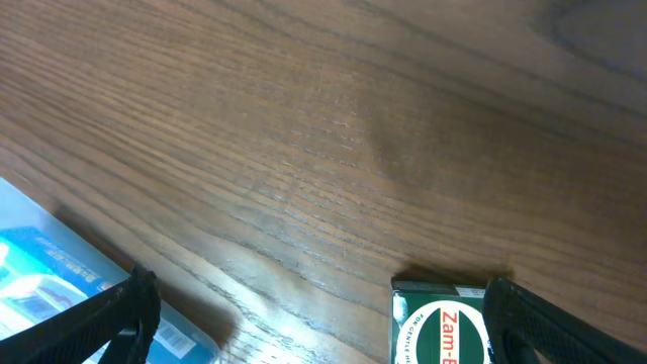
Checking: how far is the point at (494,99) from my camera right now? Tell me briefly.
The point at (494,99) sits about 20.6 cm away.
Please report the distance between the lens and the point at (510,151). Tell me briefly.
The depth is 20.3 cm.
How far off is the point at (31,62) from the point at (494,99)? Tell me briefly.
The distance is about 35.2 cm.
Where along the depth axis is the point at (31,62), counting from the camera? Tell me briefly.
Approximately 26.4 cm.
The point at (338,191) closer than 13 cm to the lens?
no
